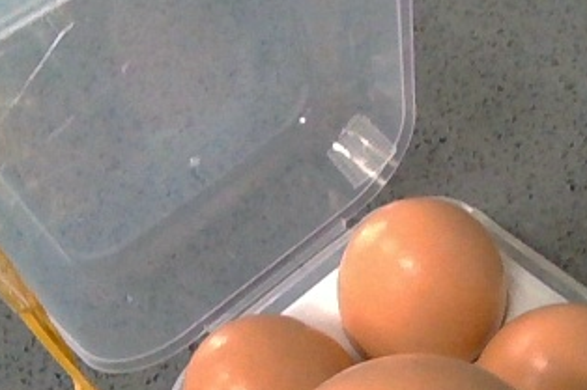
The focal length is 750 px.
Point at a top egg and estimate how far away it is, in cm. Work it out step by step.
Position in the image: (423, 288)
Edge pixels: (339, 278), (505, 278)
Span in pixels = 505 - 339 = 166 px
True span: about 4.0 cm
Distance from the camera = focal length * true span / span in pixels = 750 * 4.0 / 166 = 18.1 cm
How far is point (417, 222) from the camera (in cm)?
17.4
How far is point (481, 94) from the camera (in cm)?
27.6
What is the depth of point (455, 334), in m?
0.171
